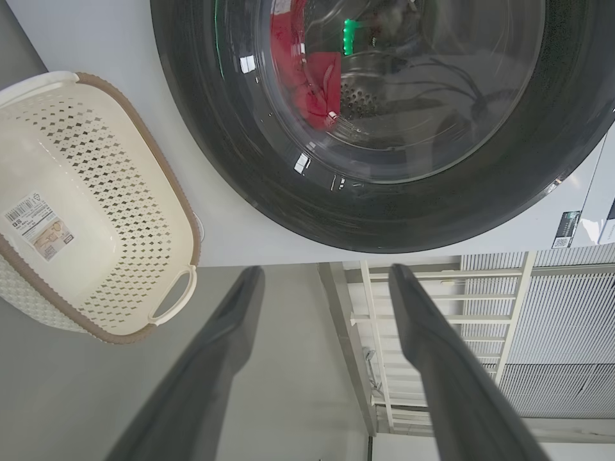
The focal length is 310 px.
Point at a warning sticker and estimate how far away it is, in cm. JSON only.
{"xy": [31, 216], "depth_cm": 38.0}
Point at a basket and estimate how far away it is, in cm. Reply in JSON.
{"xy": [53, 205], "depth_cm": 40.8}
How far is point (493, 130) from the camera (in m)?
0.345
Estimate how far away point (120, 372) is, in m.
0.479
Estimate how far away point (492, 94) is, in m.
0.339
